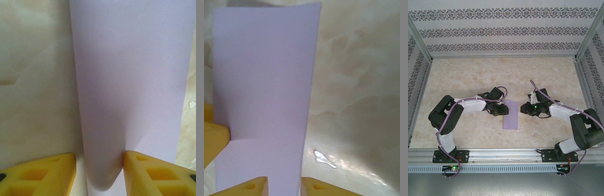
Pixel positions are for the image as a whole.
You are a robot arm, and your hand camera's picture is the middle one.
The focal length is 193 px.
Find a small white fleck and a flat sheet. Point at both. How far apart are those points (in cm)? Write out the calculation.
Small white fleck: pixel (323, 159), depth ≈ 12.0 cm
Flat sheet: pixel (264, 77), depth ≈ 14.2 cm
Gap in the image plane ≈ 6.7 cm
Depth gap = 14.2 - 12.0 = 2.2 cm
Distance = sqrt(gap in the image plane^2 + depth gap^2) = sqrt(6.7^2 + 2.2^2) = 7.1 cm
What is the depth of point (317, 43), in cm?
11.0
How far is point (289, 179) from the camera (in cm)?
14.4
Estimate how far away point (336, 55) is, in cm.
10.4
